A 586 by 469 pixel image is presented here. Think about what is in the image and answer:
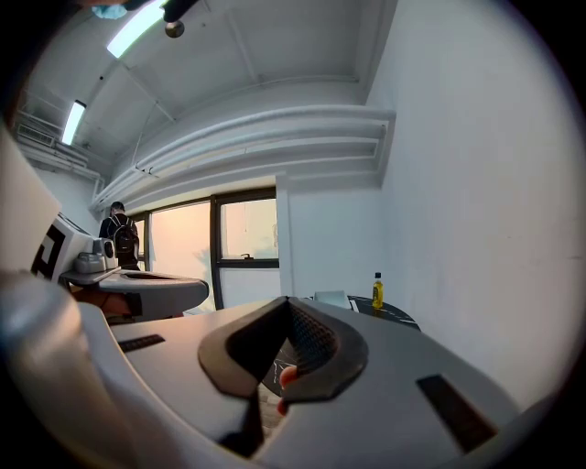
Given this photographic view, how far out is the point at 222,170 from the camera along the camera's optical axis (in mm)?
1447

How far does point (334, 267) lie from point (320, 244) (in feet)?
0.833

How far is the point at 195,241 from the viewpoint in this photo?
70.55 inches

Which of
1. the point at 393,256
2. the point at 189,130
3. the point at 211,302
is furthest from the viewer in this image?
the point at 211,302

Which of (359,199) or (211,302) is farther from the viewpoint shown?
(211,302)

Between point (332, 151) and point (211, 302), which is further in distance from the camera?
point (211, 302)

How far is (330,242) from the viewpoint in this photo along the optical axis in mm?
1257

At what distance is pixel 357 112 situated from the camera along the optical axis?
777 mm

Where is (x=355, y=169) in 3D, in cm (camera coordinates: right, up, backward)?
(66.0, 63.0, -127.7)

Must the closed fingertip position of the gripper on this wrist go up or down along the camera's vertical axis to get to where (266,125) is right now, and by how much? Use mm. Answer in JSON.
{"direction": "up", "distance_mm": 900}

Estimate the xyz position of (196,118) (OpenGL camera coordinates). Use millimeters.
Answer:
(-1157, 1379, -1212)

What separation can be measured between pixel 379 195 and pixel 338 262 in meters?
0.779

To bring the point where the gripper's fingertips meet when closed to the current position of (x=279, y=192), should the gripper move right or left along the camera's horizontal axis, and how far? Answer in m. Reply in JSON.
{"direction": "left", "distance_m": 0.106}

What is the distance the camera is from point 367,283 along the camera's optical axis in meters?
1.170

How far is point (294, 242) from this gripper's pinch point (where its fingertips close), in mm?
1200

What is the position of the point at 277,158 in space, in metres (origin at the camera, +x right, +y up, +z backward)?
(-0.142, 0.783, -1.374)

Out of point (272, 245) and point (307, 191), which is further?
point (272, 245)

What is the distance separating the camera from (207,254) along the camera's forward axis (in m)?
1.746

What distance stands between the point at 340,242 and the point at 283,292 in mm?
714

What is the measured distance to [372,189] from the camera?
123.5 cm

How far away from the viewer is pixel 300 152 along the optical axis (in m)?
1.329

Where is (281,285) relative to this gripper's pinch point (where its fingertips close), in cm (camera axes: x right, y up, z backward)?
(-8.4, -45.6, -115.1)

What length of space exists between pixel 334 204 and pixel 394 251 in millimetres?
693

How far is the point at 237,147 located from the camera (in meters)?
1.129

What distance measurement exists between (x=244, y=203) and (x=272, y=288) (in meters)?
1.113

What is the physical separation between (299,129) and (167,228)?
2500mm

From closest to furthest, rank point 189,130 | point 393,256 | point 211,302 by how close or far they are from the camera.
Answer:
point 393,256 < point 189,130 < point 211,302
